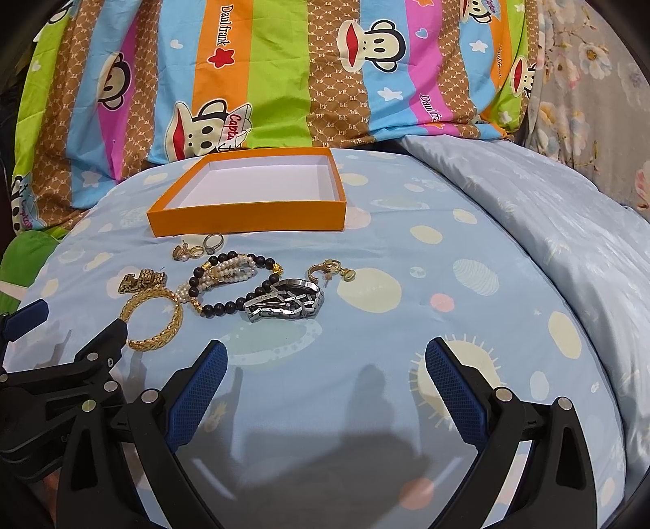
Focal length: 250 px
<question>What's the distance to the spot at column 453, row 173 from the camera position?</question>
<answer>35.6cm</answer>
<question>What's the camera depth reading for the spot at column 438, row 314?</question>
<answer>16.9cm</answer>
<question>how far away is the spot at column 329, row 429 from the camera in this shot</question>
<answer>11.4cm</answer>
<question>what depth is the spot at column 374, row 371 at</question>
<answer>13.9cm</answer>
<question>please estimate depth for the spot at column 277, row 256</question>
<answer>20.9cm</answer>
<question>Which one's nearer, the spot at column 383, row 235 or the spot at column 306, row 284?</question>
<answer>the spot at column 306, row 284</answer>
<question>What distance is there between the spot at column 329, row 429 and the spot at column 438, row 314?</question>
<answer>11.0cm</answer>
